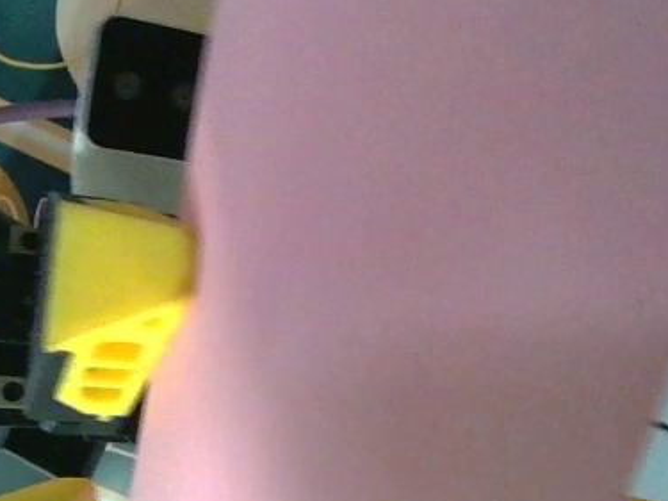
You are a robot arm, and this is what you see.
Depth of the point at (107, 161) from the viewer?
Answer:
218 mm
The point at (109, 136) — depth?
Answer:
217 mm
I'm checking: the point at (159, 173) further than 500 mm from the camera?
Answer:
no
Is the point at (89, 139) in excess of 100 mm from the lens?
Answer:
yes
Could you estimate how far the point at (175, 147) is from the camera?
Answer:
225 mm
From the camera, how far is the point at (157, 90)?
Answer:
220 mm
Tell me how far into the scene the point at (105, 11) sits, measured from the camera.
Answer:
740 mm
